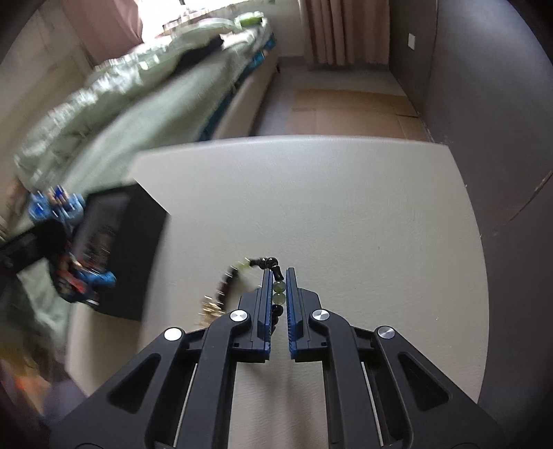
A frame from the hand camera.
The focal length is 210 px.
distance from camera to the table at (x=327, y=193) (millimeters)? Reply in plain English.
From where the picture was taken, the table at (x=327, y=193) is about 181 mm away.
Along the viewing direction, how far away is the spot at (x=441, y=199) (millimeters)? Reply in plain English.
From the viewpoint of this photo, the spot at (x=441, y=199) is 151 mm away.
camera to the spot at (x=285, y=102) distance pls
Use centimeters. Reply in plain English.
The camera sees the spot at (x=285, y=102) at a depth of 106.1 cm.
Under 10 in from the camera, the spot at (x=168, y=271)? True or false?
true
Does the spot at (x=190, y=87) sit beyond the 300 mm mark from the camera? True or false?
true
